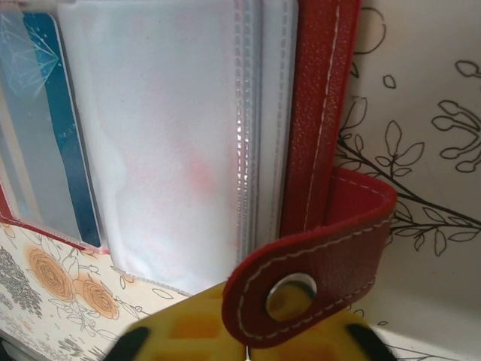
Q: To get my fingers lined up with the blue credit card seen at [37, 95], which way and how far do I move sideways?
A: 7 centimeters to the left.
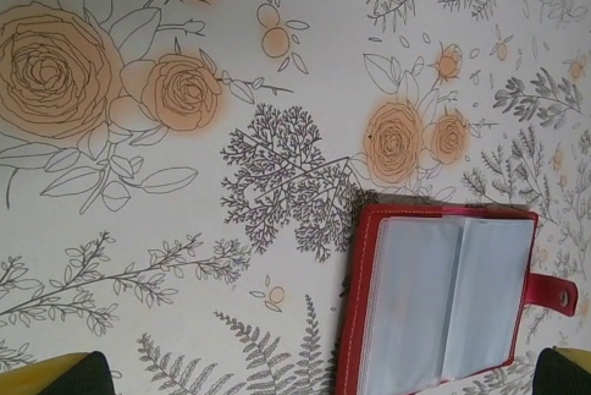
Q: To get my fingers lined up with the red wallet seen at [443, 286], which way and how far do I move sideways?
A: 7 centimeters to the right.
